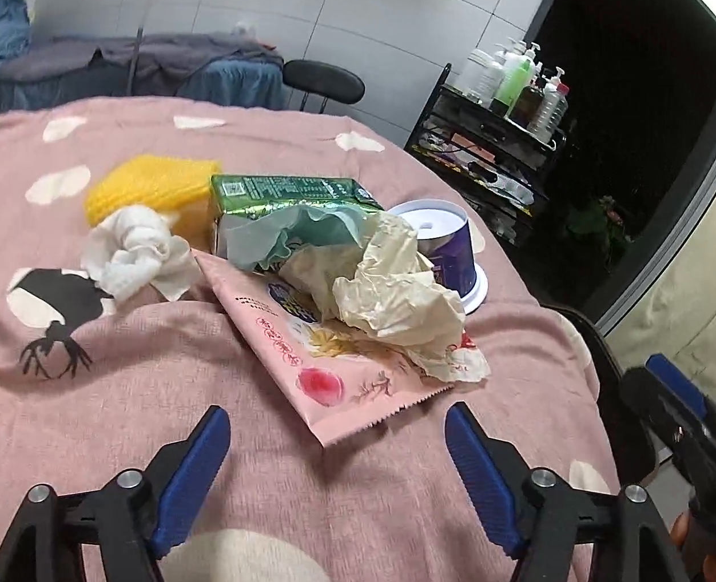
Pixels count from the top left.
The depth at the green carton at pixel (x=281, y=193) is 21.7 centimetres.
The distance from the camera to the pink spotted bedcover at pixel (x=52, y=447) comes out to 9.2 centimetres.
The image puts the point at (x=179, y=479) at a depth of 6.8 centimetres.
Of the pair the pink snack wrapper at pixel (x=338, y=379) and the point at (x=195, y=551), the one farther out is the pink snack wrapper at pixel (x=338, y=379).
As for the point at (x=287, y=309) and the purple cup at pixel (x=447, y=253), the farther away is the purple cup at pixel (x=447, y=253).
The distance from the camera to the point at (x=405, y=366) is 17.5 centimetres.
